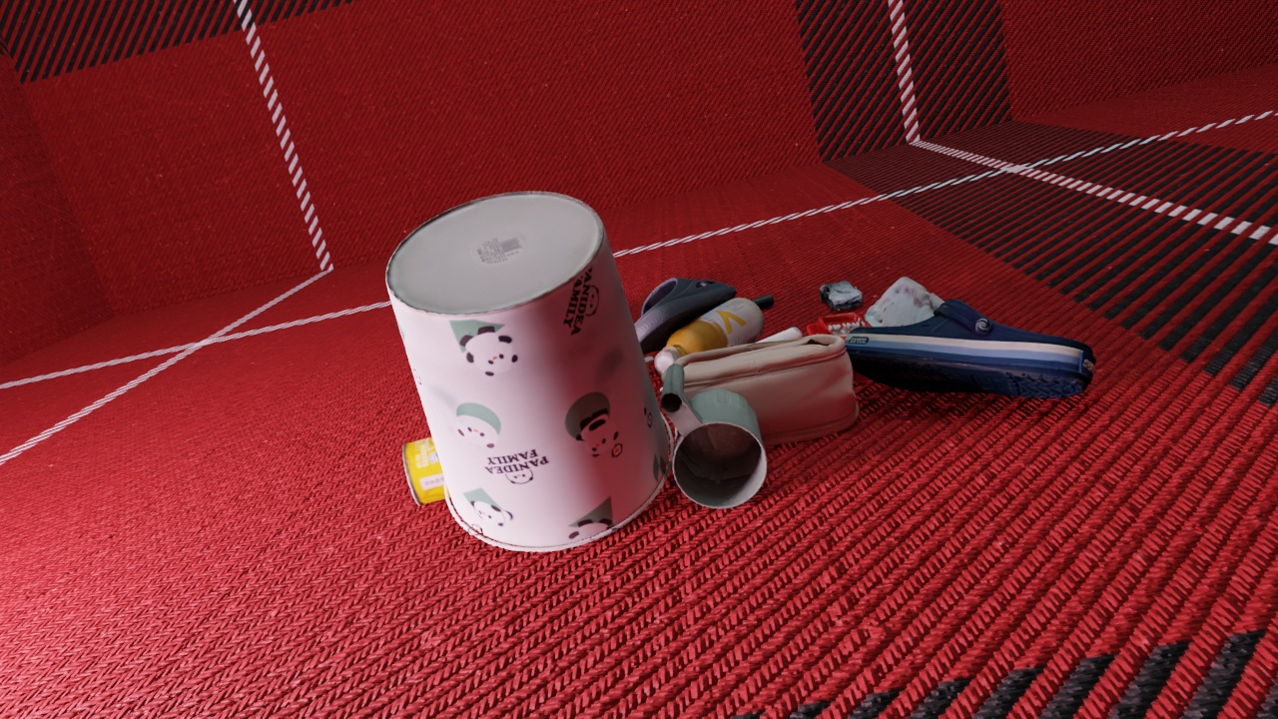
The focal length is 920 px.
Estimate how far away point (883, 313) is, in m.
1.083
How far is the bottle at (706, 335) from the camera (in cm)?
120.7
